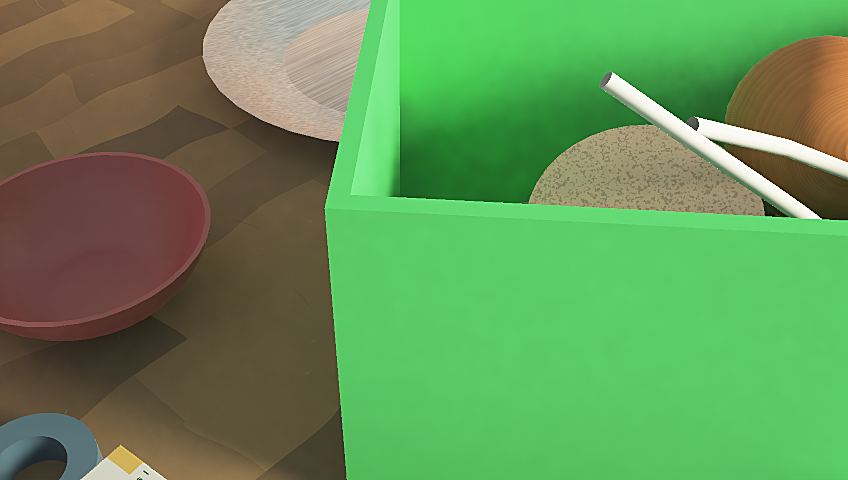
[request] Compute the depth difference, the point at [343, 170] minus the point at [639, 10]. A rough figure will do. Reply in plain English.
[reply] Estimated -142mm.
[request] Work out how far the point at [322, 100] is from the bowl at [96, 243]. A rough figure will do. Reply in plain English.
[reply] About 189mm.
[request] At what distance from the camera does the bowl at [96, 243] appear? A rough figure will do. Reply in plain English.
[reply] The camera is 499mm from the bowl at [96, 243].
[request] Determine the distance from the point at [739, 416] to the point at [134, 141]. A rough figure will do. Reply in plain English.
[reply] Best guess: 420mm.
